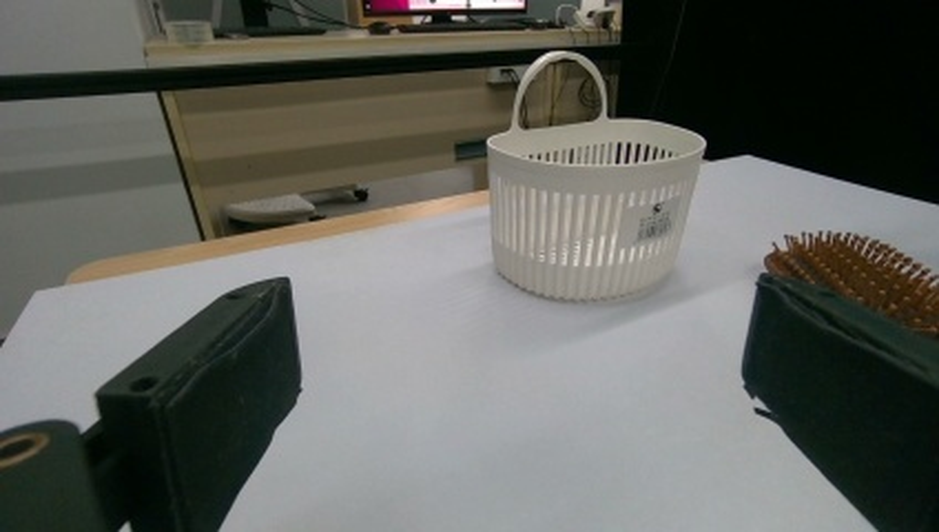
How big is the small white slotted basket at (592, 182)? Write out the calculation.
Real size: about 14.3 cm
Edge pixels: (488, 156), (688, 208)
Size in pixels = sqrt((688 - 488)^2 + (208 - 156)^2) = 207 px
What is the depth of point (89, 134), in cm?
113.9
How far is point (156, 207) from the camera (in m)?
1.269
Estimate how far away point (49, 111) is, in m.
1.087
